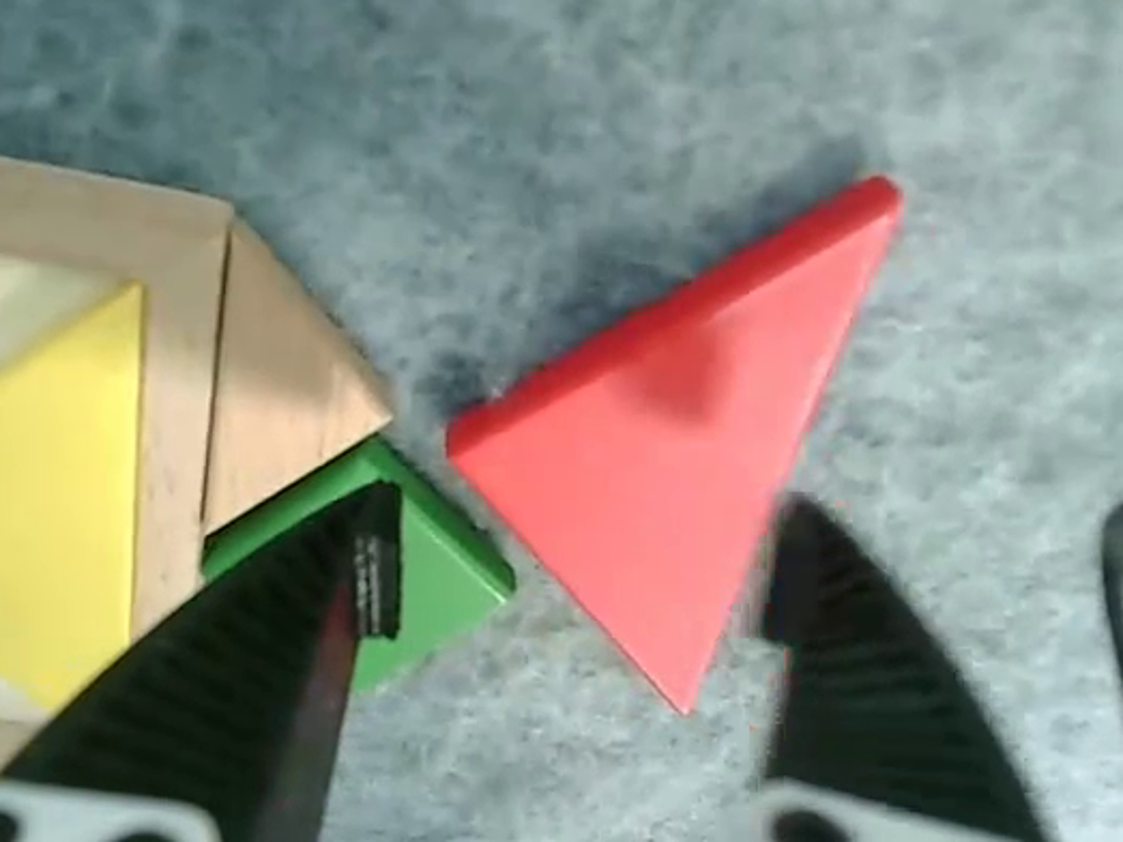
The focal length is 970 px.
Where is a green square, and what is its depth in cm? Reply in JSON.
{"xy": [456, 576], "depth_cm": 14.9}
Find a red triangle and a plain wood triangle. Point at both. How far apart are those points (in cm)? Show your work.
Red triangle: at (638, 458), depth: about 13.7 cm
Plain wood triangle: at (299, 398), depth: about 13.3 cm
Difference in the image plane: about 4.8 cm
Depth difference = 13.7 - 13.3 = 0.4 cm
Total distance = sqrt(difference in the image plane^2 + depth difference^2) = sqrt(4.8^2 + 0.4^2) = 4.8 cm
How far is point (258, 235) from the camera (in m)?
0.129
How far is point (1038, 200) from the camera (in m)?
0.125
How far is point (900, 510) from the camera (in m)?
0.151
